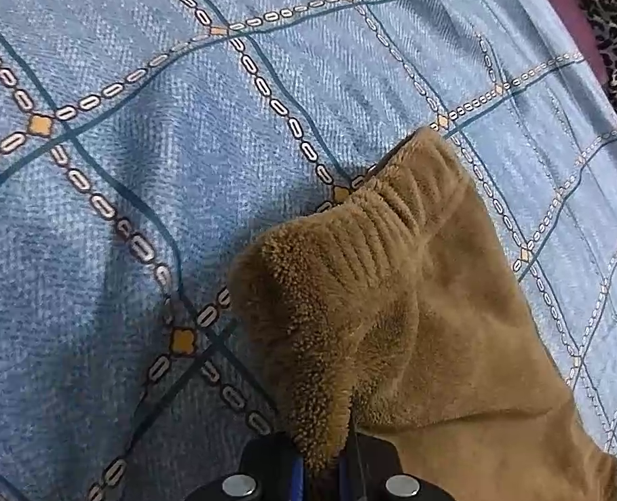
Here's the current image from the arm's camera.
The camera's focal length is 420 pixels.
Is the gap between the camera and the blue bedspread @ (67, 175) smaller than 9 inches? Yes.
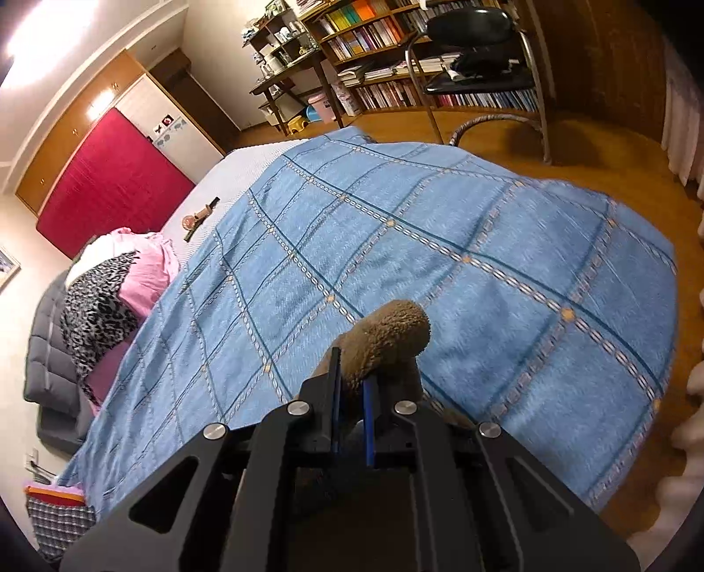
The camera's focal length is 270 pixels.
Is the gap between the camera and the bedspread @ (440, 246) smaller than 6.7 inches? No.
